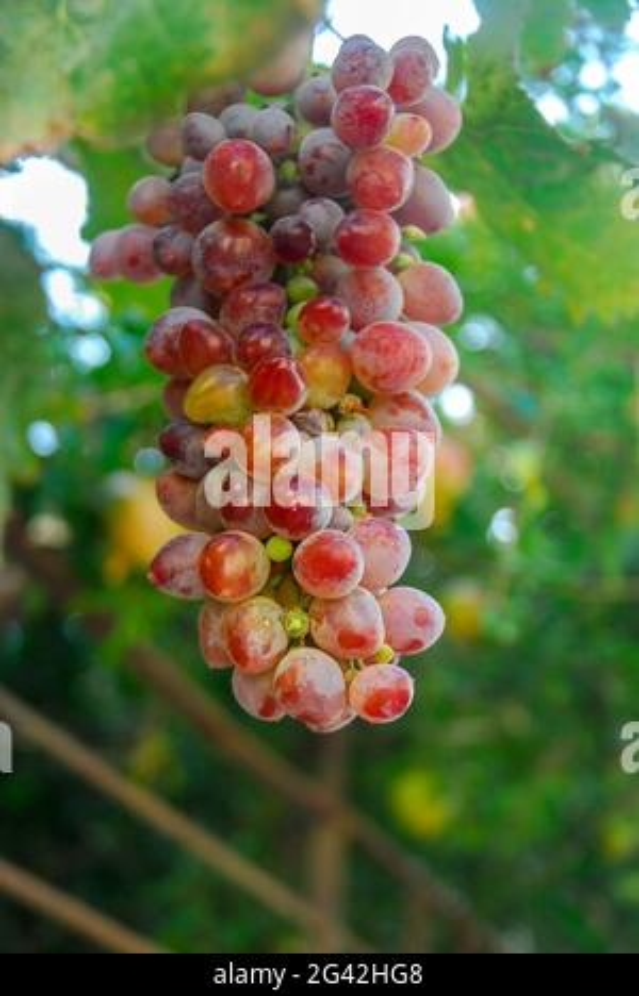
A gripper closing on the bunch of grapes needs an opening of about 8.6 centimeters.
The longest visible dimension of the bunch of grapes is 18.0 centimeters.
